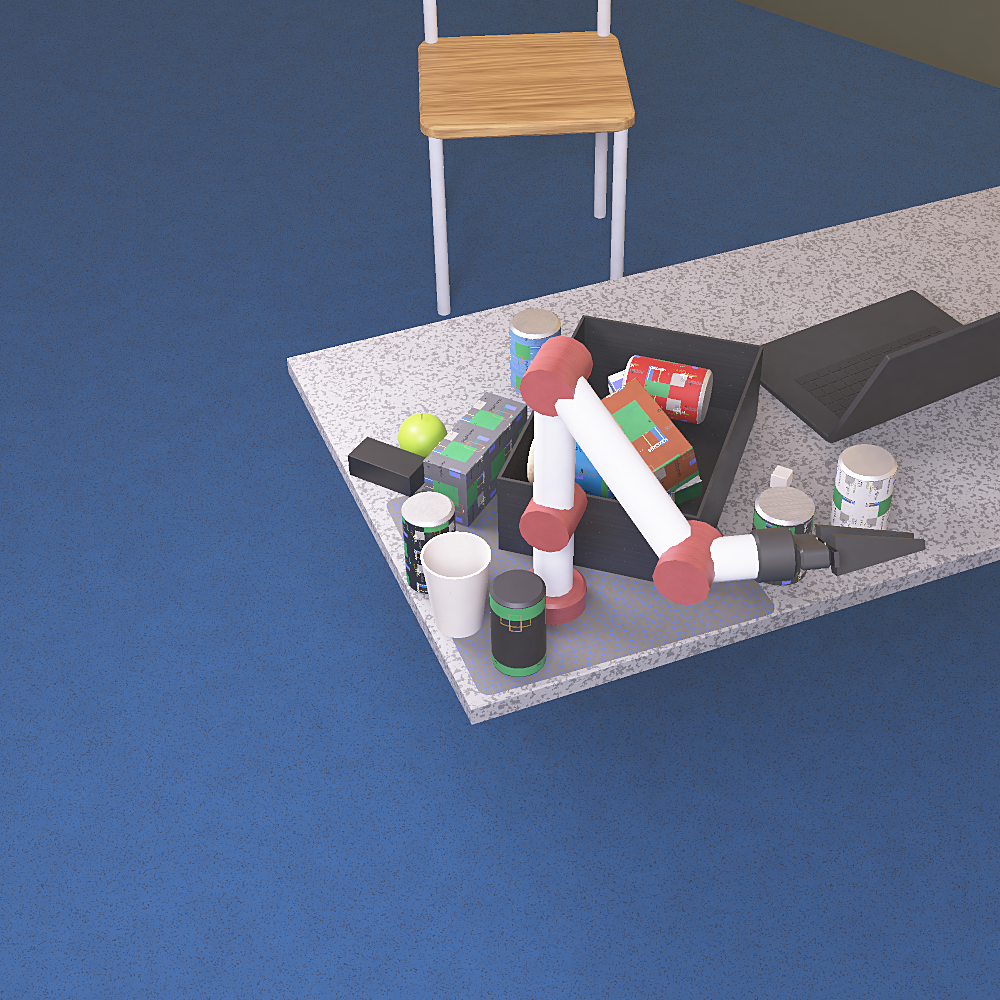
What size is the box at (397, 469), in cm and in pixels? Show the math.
Real size ≈ 10.8 cm
Edges: (351, 453), (424, 479)
Size in the image = √((424 − 351)² + (479 − 453)²) = 77 px
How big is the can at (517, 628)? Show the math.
Real size ≈ 13.2 cm
Edges: (517, 569), (517, 676)
Size in the image = 676 − 569 = 107 px
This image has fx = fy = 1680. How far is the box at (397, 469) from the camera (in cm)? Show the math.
Distance = focal length × real size / size in the image = 1680 × 10.8 / 77 = 235.6 cm
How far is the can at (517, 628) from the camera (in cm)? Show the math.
Distance = focal length × real size / size in the image = 1680 × 13.2 / 107 = 207.3 cm
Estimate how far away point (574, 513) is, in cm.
199.6
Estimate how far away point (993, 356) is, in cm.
236.3
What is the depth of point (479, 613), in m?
2.06
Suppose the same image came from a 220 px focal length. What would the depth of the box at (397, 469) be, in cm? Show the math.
Distance = focal length × real size / size in the image = 220 × 10.8 / 77 = 30.9 cm
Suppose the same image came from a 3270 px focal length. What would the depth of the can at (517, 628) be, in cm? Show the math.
Distance = focal length × real size / size in the image = 3270 × 13.2 / 107 = 403.4 cm
